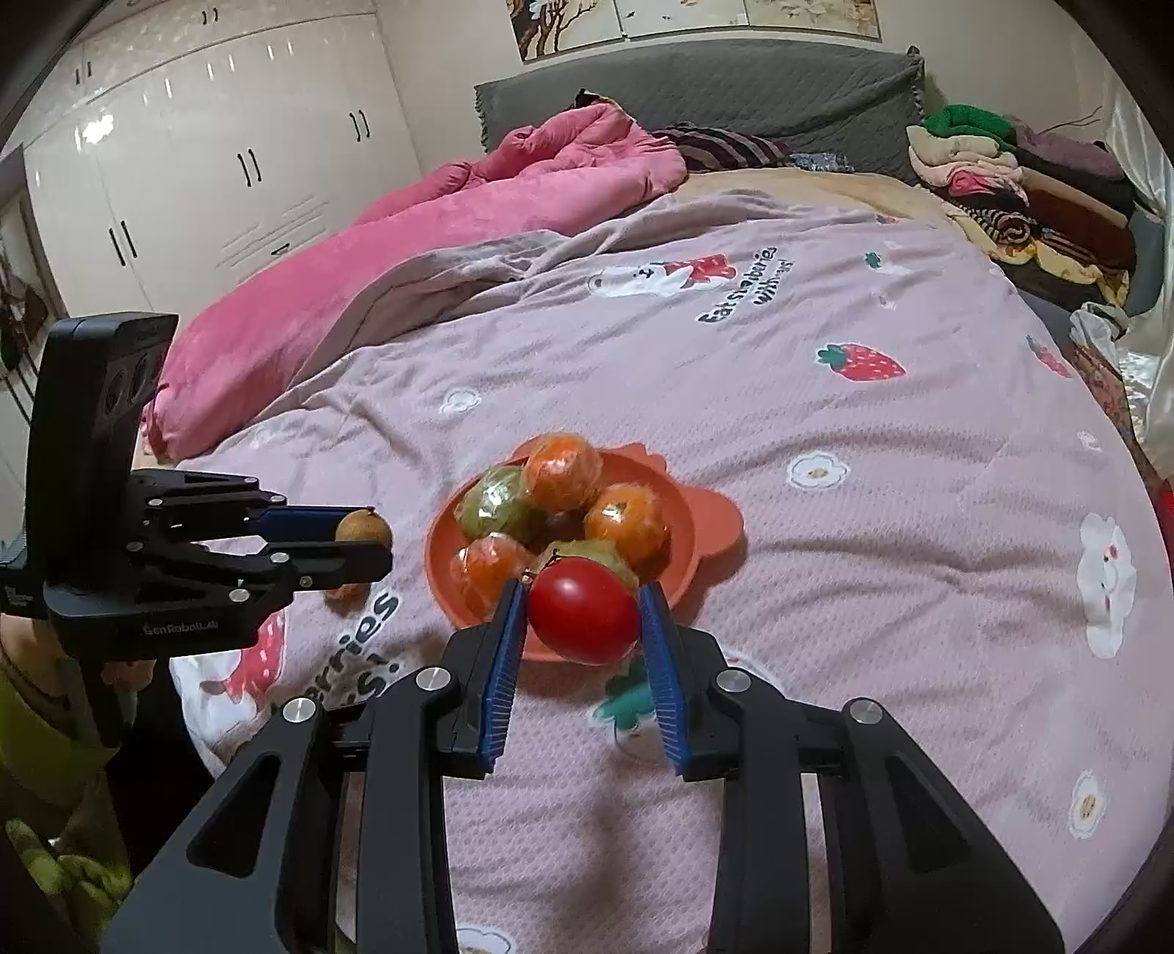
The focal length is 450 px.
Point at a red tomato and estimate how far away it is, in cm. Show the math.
Pixel: (584, 621)
Edge pixels: (536, 577), (632, 647)
Span in pixels = sqrt((632 - 536)^2 + (647 - 577)^2) = 119 px
Actual span ≈ 3.2 cm
Depth = focal length * actual span / span in pixels = 450 * 3.2 / 119 = 12.1 cm
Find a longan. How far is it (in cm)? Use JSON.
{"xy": [360, 529], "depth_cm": 17.9}
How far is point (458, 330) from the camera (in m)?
0.442
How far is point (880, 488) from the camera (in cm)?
20.7
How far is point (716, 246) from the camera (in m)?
0.541
